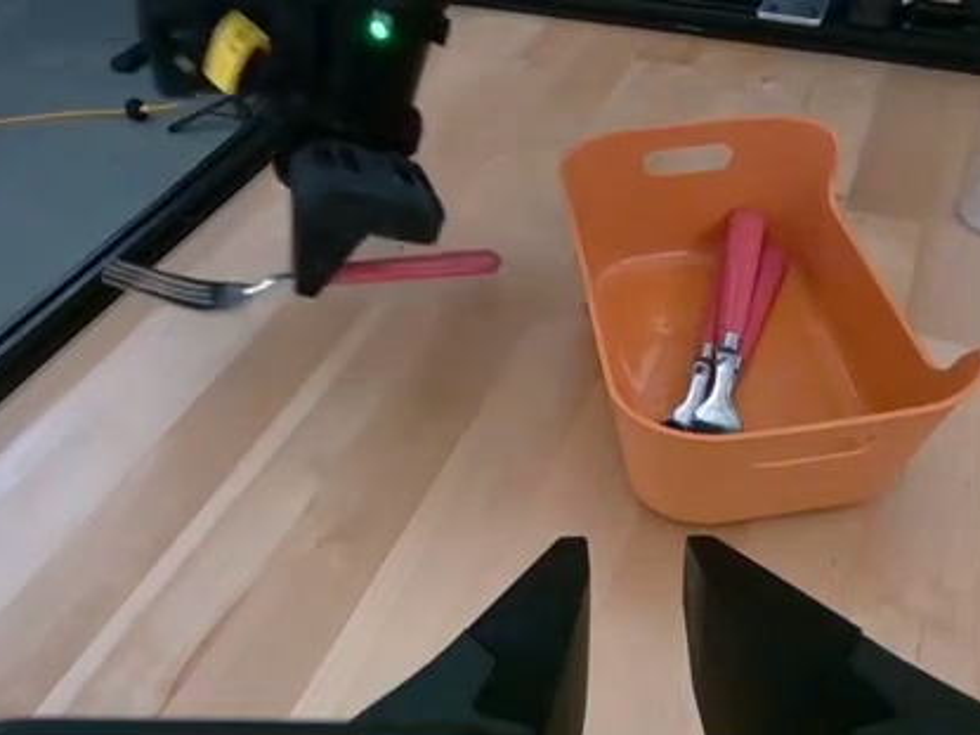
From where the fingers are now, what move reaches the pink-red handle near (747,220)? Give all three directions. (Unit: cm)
right 8.8 / up 2.2 / forward 32.8
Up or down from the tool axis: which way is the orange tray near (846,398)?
down
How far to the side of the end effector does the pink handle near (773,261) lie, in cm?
right 10.3
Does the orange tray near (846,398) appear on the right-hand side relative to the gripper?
Yes
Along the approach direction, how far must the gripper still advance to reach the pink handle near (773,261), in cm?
32.5
